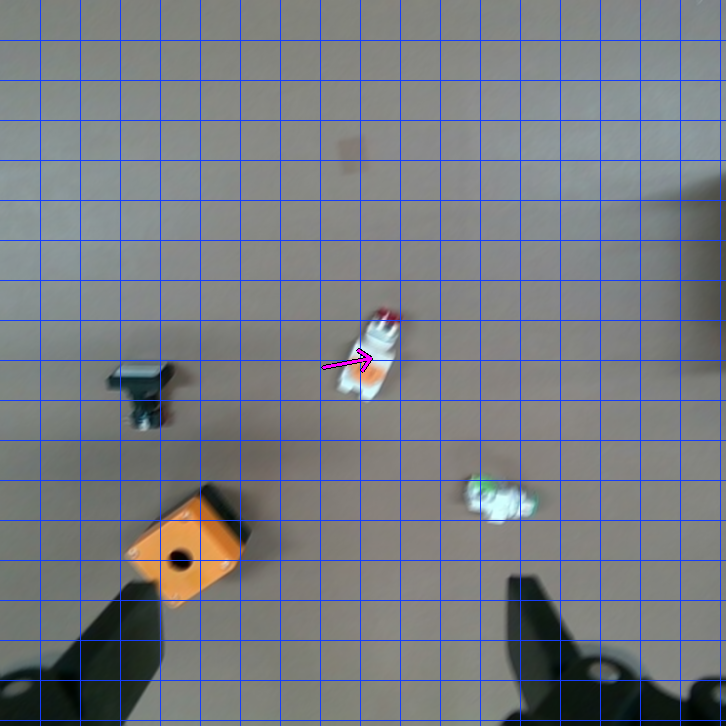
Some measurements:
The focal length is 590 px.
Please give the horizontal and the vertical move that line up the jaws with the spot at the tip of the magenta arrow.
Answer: Right 0.6 centimetres, then up 4.1 centimetres.
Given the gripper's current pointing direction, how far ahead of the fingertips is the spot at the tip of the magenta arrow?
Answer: ~37.2 centimetres.
